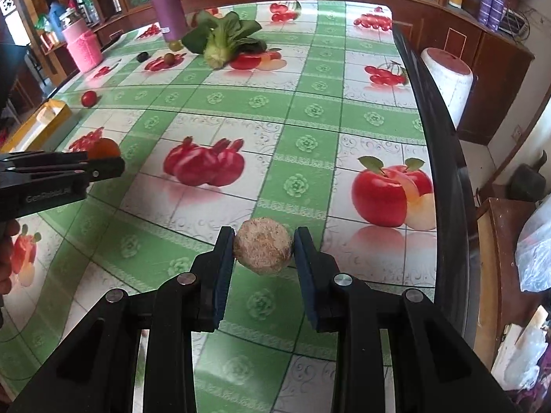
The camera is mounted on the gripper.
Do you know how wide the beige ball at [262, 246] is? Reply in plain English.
The real-world width of the beige ball at [262, 246] is close to 2.9 centimeters.
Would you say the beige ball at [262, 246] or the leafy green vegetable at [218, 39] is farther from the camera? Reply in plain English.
Ranking the beige ball at [262, 246] and the leafy green vegetable at [218, 39] by depth, the farther comes out as the leafy green vegetable.
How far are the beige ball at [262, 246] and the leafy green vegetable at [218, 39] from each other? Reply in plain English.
The actual distance between the beige ball at [262, 246] and the leafy green vegetable at [218, 39] is close to 32.7 centimeters.
